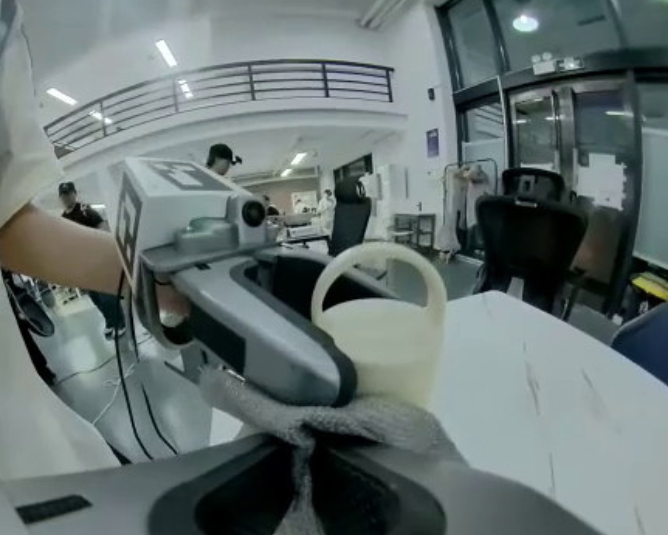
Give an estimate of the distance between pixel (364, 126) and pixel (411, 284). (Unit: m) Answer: 3.02
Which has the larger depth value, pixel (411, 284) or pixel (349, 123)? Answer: pixel (349, 123)
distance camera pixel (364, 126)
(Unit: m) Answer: 4.10
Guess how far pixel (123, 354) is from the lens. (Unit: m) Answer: 1.58
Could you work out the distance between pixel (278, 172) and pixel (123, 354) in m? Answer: 4.52
